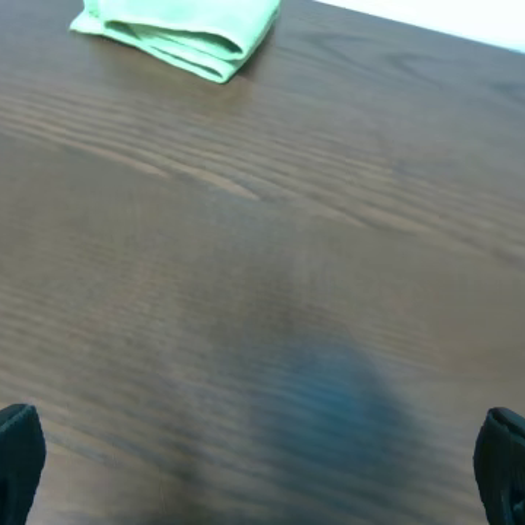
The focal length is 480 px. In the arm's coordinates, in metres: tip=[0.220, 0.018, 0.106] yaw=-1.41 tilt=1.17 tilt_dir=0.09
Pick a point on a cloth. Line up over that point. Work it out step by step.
Cloth: at (201, 34)
Where the gripper would land: below the picture
Offset right in the picture ~ -0.032 m
Offset up in the picture ~ 0.361 m
Picture right, in the arm's axes = (cos(yaw), sin(yaw)) = (cos(-1.41), sin(-1.41)) = (0.160, -0.987)
Picture up, in the arm's axes = (-sin(yaw), cos(yaw)) = (0.987, 0.160)
Move = offset right * picture right + offset up * picture up = -0.032 * (0.160, -0.987) + 0.361 * (0.987, 0.160) = (0.351, 0.089) m
Goal = tip + move = (0.220, 0.018) + (0.351, 0.089) = (0.571, 0.107) m
Length of the move = sqrt(0.351**2 + 0.089**2) = 0.362 m
Lined up before moving (within 0.02 m)? 0.362 >= 0.02, so no
